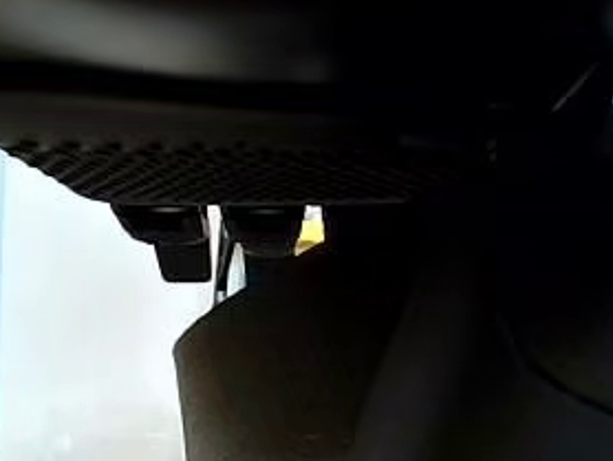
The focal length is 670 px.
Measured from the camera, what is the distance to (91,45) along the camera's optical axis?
2.07 inches

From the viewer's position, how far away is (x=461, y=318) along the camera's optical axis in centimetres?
6.4

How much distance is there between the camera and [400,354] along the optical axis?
0.235 ft

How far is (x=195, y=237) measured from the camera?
0.425ft

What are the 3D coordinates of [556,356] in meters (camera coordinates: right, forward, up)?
(0.022, 0.059, -0.011)

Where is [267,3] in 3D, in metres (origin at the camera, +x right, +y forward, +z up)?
(-0.003, 0.051, 0.016)

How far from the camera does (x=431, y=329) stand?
0.221 feet

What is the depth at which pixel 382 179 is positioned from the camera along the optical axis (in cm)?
7.3

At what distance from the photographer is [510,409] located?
0.199ft

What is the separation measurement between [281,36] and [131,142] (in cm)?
1.9

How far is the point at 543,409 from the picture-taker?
5.9 cm

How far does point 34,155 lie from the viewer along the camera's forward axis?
0.232ft

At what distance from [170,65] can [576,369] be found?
0.139 feet

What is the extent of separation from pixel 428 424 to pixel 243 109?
0.035m

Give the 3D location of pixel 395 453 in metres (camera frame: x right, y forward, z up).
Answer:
(0.010, 0.069, -0.024)
